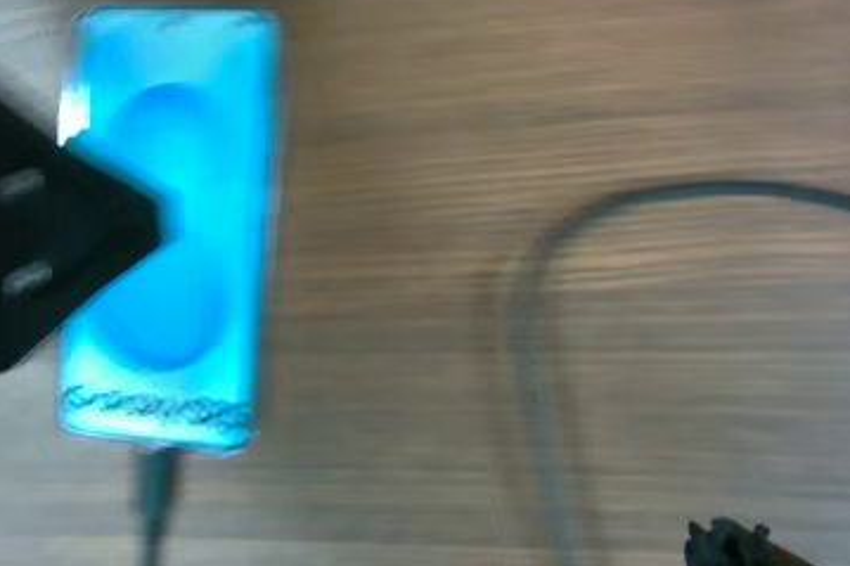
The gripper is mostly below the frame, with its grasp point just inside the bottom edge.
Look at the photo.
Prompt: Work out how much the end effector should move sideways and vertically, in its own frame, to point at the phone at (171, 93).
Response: 5.3 cm left; 2.1 cm up

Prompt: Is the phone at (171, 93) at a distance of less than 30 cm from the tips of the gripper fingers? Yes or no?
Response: yes

